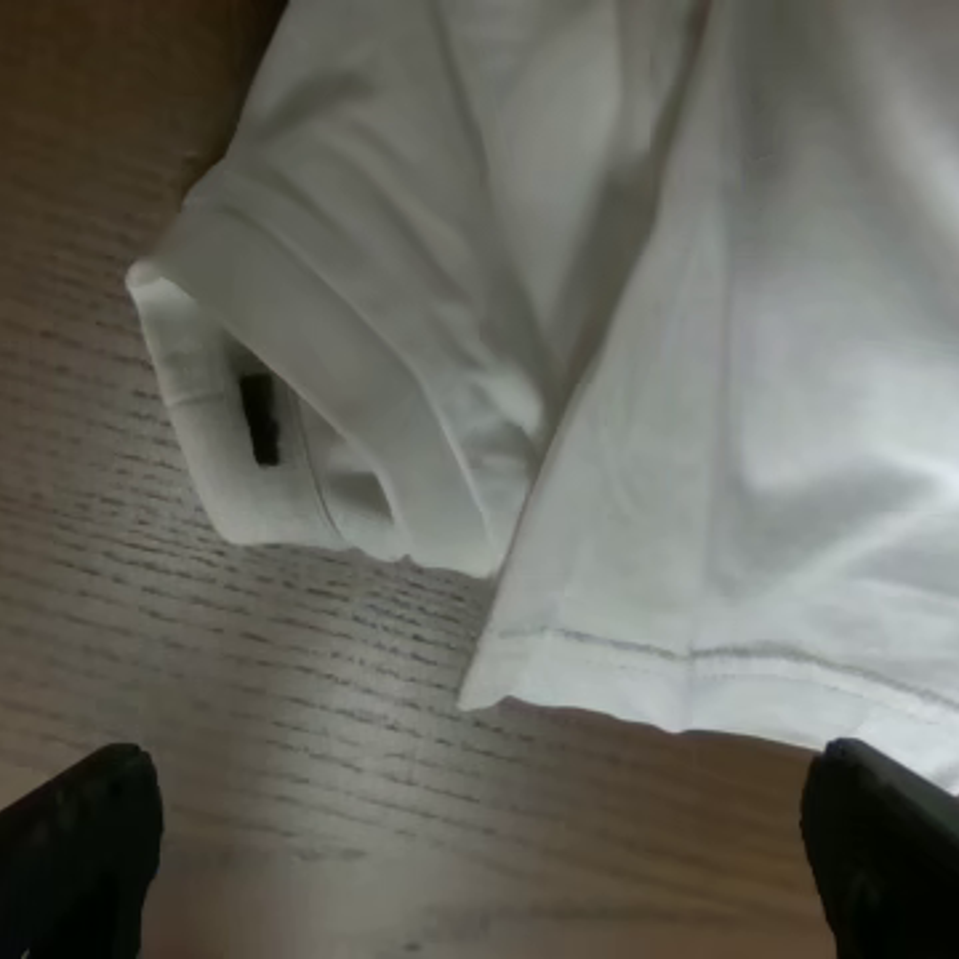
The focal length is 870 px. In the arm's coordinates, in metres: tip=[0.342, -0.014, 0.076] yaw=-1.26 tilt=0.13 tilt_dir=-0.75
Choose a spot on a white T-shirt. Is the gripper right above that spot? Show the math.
White T-shirt: at (896, 249)
Spot straight below the gripper: (438, 503)
Error right in the image: about 0.086 m
Error up in the image: about 0.047 m
Image right, in the arm's axes = (cos(yaw), sin(yaw)) = (cos(-1.26), sin(-1.26)) = (0.306, -0.952)
Image up, in the arm's axes = (-sin(yaw), cos(yaw)) = (0.952, 0.306)
Move = error right * image right + error up * image up = 0.086 * (0.306, -0.952) + 0.047 * (0.952, 0.306) = (0.071, -0.067) m
Target = tip + move = (0.342, -0.014) + (0.071, -0.067) = (0.413, -0.081) m
Length of the move = sqrt(0.071^2 + (-0.067)^2) = 0.098 m
Lined up (within 0.02 m)? 0.098 >= 0.02, so no
